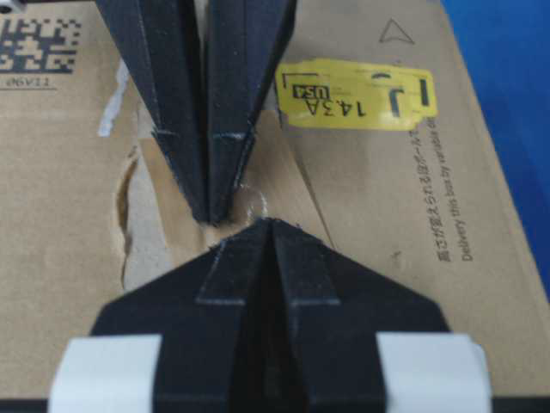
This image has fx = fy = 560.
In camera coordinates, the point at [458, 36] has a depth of 39.7 centimeters.
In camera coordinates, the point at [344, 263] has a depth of 11.9 centimeters.
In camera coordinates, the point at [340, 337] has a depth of 8.7 centimeters.
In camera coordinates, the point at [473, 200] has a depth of 19.3 centimeters.
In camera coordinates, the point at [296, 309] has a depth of 9.4 centimeters.
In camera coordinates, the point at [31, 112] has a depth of 19.9 centimeters.
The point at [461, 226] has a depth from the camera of 18.6 centimeters.
